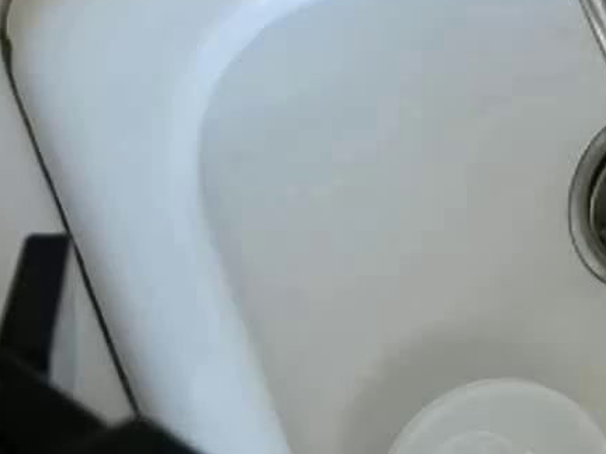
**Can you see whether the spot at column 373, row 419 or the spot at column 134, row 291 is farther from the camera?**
The spot at column 373, row 419.

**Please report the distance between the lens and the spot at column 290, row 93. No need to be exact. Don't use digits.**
Fifty-five centimetres.

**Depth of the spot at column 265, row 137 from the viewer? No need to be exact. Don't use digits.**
Fifty-six centimetres.

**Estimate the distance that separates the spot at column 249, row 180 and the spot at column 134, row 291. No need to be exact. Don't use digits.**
Twenty-three centimetres.

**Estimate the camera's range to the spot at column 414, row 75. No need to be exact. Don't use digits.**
Fifty-seven centimetres.

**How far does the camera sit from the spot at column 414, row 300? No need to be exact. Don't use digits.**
Sixty centimetres.

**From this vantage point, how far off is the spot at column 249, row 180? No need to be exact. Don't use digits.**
Fifty-six centimetres.

